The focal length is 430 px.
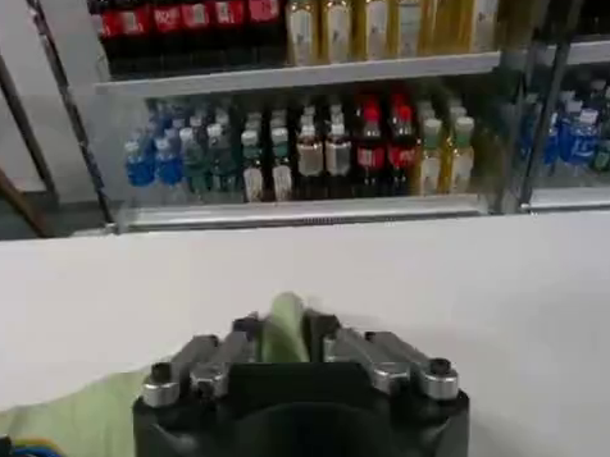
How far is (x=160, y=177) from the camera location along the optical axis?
3.499 ft

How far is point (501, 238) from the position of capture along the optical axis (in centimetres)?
27.5

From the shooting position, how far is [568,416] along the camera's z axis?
0.17 meters

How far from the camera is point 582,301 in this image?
8.94 inches

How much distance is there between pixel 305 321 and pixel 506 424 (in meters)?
0.10

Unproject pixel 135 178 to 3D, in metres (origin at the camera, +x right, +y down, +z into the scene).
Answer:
(-0.441, -0.129, 1.072)

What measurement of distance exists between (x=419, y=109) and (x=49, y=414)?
1017mm

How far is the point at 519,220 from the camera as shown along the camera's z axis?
29.0cm

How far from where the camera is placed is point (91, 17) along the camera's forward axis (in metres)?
0.91

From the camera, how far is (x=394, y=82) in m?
1.10

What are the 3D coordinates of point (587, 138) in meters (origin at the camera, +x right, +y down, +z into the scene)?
(0.634, -0.201, 0.996)

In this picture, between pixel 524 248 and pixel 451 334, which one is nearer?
pixel 451 334

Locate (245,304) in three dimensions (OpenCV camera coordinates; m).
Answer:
(-0.034, 0.042, 0.237)

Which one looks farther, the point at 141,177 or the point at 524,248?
the point at 141,177

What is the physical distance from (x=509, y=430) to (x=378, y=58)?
0.88m

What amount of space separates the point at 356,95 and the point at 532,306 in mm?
968

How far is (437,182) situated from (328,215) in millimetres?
281

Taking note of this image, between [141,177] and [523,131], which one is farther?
[141,177]

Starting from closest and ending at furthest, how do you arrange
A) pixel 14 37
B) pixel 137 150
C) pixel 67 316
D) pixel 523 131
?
1. pixel 67 316
2. pixel 523 131
3. pixel 137 150
4. pixel 14 37

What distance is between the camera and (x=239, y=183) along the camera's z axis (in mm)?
1095

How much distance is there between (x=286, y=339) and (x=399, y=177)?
0.90 m

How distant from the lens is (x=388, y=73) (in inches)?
35.89

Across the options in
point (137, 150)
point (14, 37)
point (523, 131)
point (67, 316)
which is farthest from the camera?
point (14, 37)
